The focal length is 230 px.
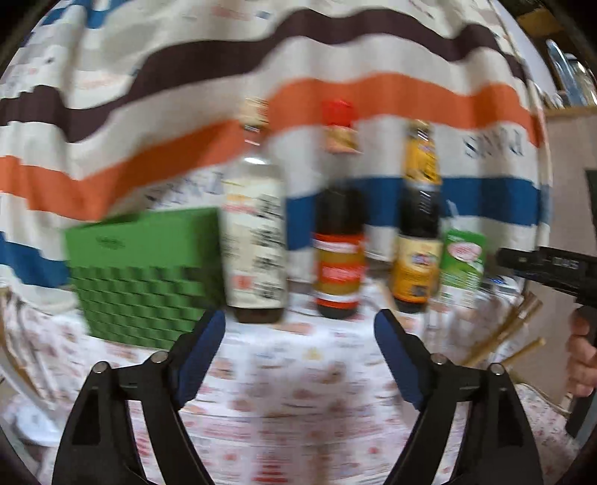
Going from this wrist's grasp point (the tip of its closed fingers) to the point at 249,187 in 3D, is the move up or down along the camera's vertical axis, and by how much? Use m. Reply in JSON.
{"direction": "up", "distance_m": 0.097}

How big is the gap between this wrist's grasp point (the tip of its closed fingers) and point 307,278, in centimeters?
16.6

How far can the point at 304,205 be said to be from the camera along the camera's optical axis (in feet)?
0.87

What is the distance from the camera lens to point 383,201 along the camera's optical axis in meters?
0.27

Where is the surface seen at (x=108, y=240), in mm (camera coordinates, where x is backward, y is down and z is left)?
(-162, -8, 178)

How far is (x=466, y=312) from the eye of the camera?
0.857 ft

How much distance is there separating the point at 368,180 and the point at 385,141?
5.7cm

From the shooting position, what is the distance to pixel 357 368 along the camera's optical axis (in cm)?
25.8

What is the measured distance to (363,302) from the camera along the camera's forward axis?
1.006ft

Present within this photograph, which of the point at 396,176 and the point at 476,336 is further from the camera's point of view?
the point at 476,336

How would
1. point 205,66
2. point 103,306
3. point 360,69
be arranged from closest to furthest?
point 103,306 < point 205,66 < point 360,69

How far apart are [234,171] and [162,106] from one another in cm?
13.6

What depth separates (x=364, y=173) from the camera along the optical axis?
28.0cm

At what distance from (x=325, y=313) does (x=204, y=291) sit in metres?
0.15

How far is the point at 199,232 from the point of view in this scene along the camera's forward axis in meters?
0.19

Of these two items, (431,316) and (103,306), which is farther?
(431,316)

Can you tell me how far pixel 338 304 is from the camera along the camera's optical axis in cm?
26.5

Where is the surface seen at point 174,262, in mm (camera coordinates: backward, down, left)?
(-177, 11, 106)

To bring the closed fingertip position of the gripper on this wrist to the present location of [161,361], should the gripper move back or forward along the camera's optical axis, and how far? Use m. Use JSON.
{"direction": "back", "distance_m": 0.064}

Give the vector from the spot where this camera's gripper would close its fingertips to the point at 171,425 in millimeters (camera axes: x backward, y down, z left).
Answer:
(88, 15, 35)

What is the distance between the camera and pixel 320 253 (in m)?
0.26

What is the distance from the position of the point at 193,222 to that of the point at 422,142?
26.8 cm

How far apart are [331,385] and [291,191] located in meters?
0.25

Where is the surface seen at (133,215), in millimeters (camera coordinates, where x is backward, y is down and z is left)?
(-281, -51, 248)

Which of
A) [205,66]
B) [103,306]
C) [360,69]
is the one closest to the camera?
[103,306]

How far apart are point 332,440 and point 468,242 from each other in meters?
0.33
